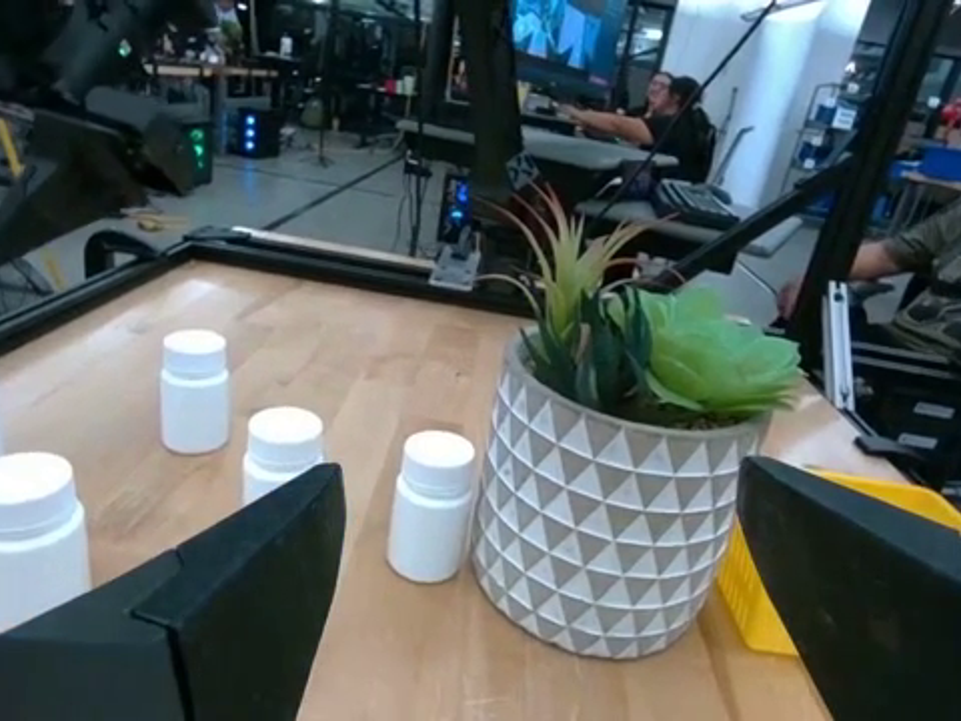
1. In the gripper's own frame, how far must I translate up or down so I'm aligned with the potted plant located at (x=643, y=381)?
The up/down move of the end effector in its own frame that lines it up with the potted plant located at (x=643, y=381) is 1.6 inches down.
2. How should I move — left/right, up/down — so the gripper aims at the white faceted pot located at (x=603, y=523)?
Shift 1.7 inches right and 4.0 inches down.
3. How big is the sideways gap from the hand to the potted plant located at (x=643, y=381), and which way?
Roughly 2.3 inches right.
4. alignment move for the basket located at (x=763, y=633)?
Needs 5.3 inches right and 7.3 inches down to point at the basket located at (x=763, y=633).
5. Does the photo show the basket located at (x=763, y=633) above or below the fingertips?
The basket located at (x=763, y=633) appears below the fingertips in the photo.
